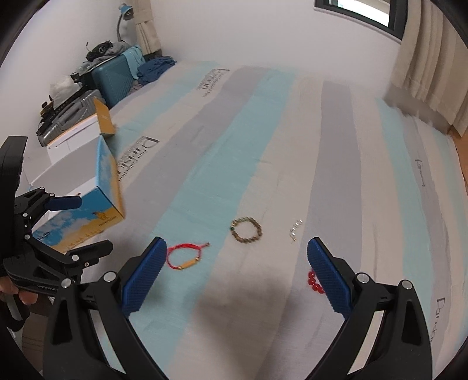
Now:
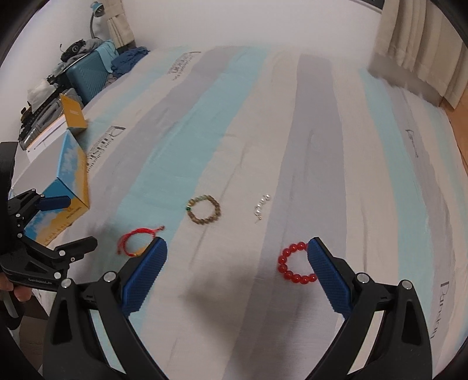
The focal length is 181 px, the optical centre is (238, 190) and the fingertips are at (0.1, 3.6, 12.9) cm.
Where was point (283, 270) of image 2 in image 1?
[312, 283]
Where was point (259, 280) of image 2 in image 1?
[293, 291]
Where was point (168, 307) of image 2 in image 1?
[212, 316]
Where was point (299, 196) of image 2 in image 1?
[325, 221]
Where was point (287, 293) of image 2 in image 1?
[315, 303]
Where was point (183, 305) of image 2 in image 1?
[227, 313]
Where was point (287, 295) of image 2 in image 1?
[315, 304]
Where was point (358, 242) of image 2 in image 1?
[370, 261]
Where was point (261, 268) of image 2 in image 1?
[295, 281]
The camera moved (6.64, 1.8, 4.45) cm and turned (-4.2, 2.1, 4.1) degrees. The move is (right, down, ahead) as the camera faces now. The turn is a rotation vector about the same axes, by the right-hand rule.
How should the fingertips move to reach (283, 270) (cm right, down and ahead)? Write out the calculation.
Match in image 1: (312, 283)
Lens distortion: too large to triangulate
Depth by eye ≈ 24.3 cm
Right of the camera ≈ 6.7 cm
Down from the camera ≈ 12.0 cm
From the fingertips = (right, down, depth) - fingertips = (6.7, 12.0, 24.3) - (0.1, 3.6, 12.9) = (6.6, 8.4, 11.4) cm
Between the fingers? no
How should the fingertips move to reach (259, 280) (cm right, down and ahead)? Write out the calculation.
Match in image 1: (293, 291)
Lens distortion: too large to triangulate
Depth by eye ≈ 23.9 cm
Right of the camera ≈ 3.1 cm
Down from the camera ≈ 13.2 cm
From the fingertips = (right, down, depth) - fingertips = (3.1, 13.2, 23.9) - (0.1, 3.6, 12.9) = (3.0, 9.6, 11.0) cm
Between the fingers? no
